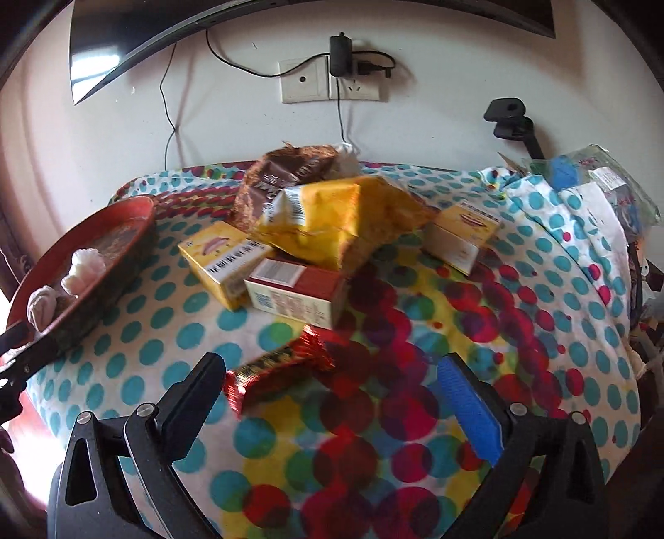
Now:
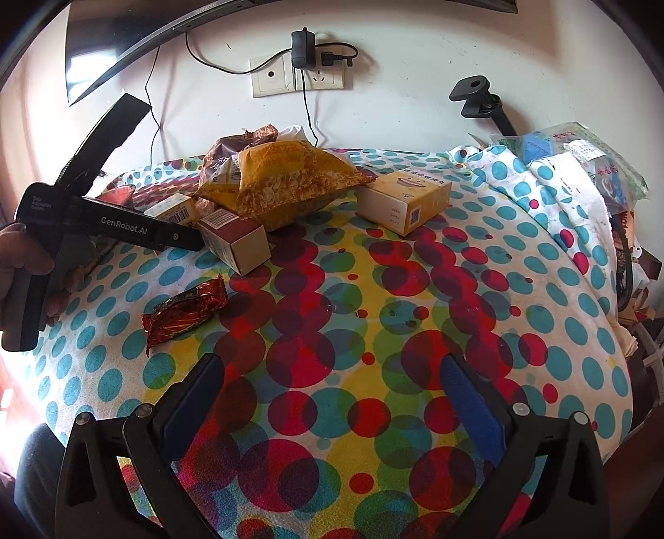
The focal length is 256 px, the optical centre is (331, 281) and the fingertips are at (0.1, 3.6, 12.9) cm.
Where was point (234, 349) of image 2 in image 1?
[342, 409]
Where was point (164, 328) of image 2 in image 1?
[256, 392]
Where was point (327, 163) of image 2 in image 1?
[399, 201]
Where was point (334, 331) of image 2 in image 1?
[434, 383]
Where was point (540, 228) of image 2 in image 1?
[572, 261]
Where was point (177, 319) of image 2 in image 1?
[271, 382]
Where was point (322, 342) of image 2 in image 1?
[426, 395]
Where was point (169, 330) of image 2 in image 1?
[261, 394]
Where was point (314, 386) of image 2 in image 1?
[428, 436]
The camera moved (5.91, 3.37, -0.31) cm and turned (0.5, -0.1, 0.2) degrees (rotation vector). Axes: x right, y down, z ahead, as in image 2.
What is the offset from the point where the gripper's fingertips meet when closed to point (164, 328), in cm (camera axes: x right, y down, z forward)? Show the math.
Match in image 1: (256, 392)
Lens distortion: too large to triangulate
Depth by eye ≈ 12.7 cm
Right of the camera ≈ -9.9 cm
Down from the camera ≈ 2.8 cm
From the fingertips = (right, down, depth) - fingertips = (-9.9, 2.8, 12.7) - (0.1, 3.6, 12.9) = (-10.0, -0.8, -0.2) cm
Between the fingers? no
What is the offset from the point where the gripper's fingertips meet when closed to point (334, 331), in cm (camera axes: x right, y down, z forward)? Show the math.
Match in image 1: (434, 383)
Lens distortion: too large to triangulate
Depth by eye ≈ 13.5 cm
Right of the camera = (x - centre x) * depth / focal length = (334 - 331) * 13.5 / 256 = 0.2 cm
Down from the camera = (y - centre y) * depth / focal length = (331 - 281) * 13.5 / 256 = 2.6 cm
From the fingertips = (right, down, depth) - fingertips = (0.2, 2.6, 13.5) - (0.1, 3.6, 12.9) = (0.1, -1.0, 0.6) cm
Between the fingers? maybe
